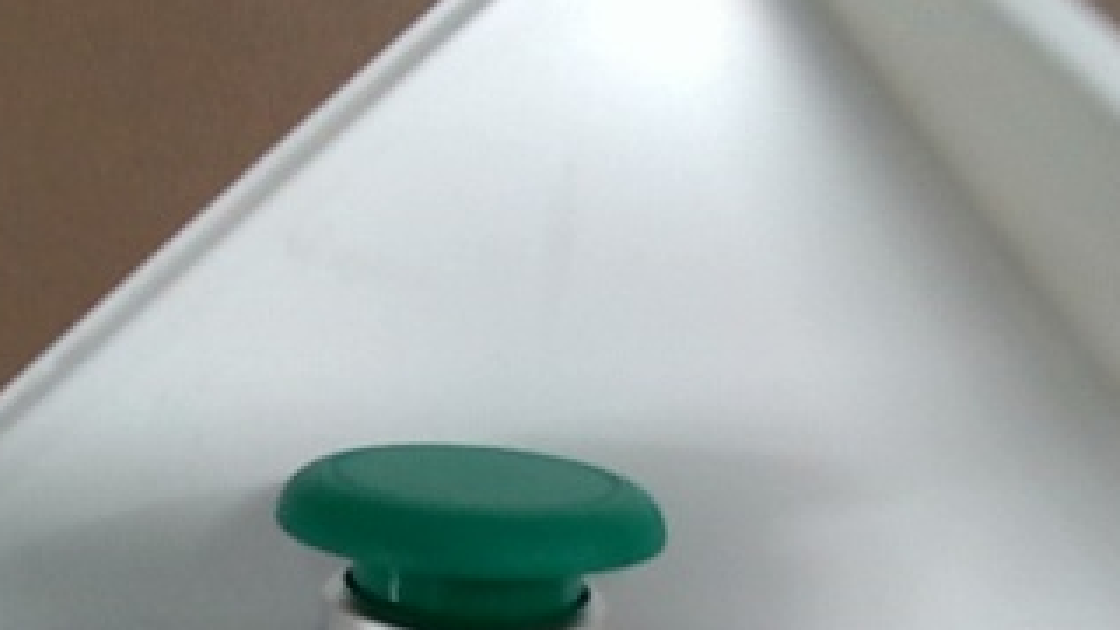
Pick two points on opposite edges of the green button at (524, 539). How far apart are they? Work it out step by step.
True size ≈ 3.9 cm
Opposite edges: (302, 539), (663, 539)
Size in pixels = 663 − 302 = 361 px
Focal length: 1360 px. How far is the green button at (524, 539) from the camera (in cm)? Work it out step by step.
Depth = focal length × true size / size in pixels = 1360 × 3.9 / 361 = 14.7 cm
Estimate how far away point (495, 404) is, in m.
0.231
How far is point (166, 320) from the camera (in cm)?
23.1
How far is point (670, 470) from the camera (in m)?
0.233
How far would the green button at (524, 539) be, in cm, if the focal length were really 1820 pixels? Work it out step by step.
Depth = focal length × true size / size in pixels = 1820 × 3.9 / 361 = 19.7 cm
